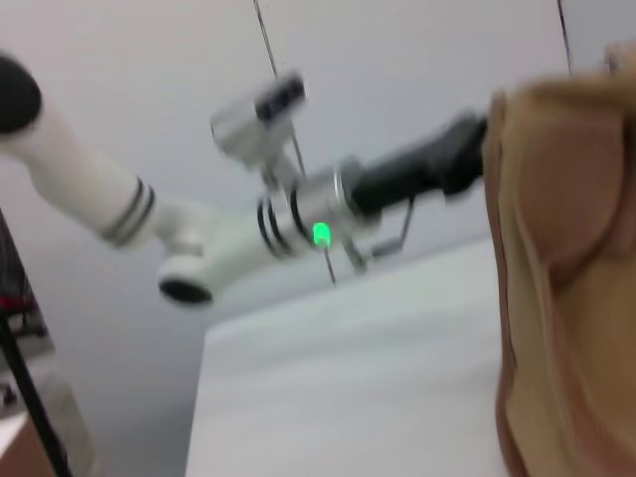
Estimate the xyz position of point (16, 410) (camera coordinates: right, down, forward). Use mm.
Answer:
(-1267, 704, 2496)

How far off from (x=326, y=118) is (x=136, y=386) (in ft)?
1.524

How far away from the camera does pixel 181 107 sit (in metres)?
0.792

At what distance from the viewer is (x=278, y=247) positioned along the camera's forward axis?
0.530 m

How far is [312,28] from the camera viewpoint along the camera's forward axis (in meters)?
0.794

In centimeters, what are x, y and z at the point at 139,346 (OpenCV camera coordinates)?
(-26.2, 15.1, 85.6)

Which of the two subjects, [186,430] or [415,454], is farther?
[186,430]

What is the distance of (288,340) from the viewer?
2.254ft

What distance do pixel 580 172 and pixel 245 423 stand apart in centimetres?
36.2

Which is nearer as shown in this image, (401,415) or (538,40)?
(401,415)

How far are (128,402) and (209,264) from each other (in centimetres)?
42.0

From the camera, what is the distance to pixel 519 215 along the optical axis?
285 millimetres

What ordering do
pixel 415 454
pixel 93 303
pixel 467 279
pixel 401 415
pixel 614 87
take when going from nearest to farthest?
pixel 614 87 → pixel 415 454 → pixel 401 415 → pixel 467 279 → pixel 93 303

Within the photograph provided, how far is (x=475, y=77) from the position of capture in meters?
0.836

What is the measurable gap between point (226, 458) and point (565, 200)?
33.2 centimetres

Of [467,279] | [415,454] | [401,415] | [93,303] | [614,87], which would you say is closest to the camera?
[614,87]

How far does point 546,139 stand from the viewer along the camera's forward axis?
27.5cm

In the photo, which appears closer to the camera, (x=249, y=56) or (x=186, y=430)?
(x=249, y=56)

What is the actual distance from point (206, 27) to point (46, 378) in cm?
254.5

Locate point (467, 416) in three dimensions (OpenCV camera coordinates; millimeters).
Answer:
(104, 130, 443)

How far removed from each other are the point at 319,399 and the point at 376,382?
52mm

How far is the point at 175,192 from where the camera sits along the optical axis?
2.669 ft

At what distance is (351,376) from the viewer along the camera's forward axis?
0.556m
